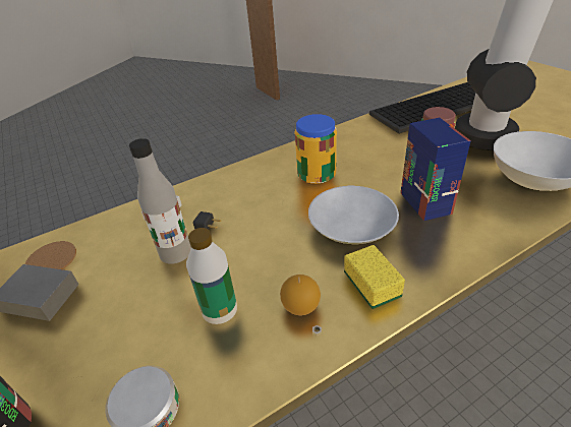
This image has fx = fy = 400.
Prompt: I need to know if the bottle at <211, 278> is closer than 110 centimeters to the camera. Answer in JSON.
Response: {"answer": true}

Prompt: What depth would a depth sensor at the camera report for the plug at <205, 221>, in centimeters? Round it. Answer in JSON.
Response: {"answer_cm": 77}

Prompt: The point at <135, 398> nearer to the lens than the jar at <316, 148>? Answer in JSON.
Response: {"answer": true}

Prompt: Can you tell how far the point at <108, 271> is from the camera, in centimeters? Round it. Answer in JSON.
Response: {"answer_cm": 72}

